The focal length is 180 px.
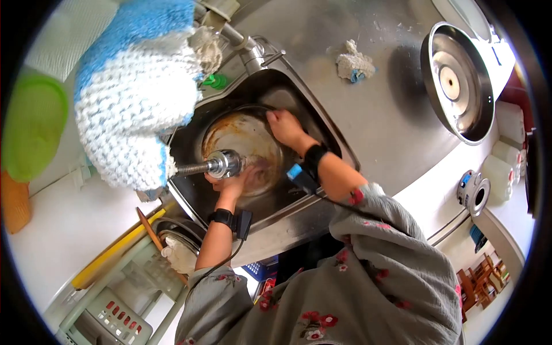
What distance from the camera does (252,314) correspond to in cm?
19.5

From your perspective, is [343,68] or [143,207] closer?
[343,68]

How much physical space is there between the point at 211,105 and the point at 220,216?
15.13 inches

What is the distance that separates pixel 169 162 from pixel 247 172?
11.20 inches

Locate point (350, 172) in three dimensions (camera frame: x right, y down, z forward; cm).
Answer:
(13.2, -0.2, 27.0)

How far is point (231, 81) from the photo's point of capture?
0.35m

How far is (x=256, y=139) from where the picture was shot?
16.49 inches

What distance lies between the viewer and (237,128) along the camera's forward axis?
0.42 meters

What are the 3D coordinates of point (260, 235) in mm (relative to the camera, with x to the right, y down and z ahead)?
(-26, 173, 479)

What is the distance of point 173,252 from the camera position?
439 millimetres

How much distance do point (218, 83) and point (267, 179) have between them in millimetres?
261

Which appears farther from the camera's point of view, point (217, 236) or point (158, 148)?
point (217, 236)

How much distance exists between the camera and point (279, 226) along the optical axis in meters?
0.45

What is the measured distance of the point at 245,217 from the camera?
1.302 ft

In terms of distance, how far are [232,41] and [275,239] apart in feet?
1.55

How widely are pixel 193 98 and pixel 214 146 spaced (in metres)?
0.33

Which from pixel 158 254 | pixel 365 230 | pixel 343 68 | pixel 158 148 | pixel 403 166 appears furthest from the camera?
pixel 158 254

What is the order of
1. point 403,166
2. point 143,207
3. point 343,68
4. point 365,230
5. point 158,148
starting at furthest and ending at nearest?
point 143,207
point 403,166
point 343,68
point 365,230
point 158,148

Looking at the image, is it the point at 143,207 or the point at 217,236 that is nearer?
the point at 217,236

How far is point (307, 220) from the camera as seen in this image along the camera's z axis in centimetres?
42.8

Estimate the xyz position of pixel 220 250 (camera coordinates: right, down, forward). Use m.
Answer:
(-0.102, 0.157, 0.329)

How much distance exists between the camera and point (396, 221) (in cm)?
19.0

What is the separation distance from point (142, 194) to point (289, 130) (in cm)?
46.9
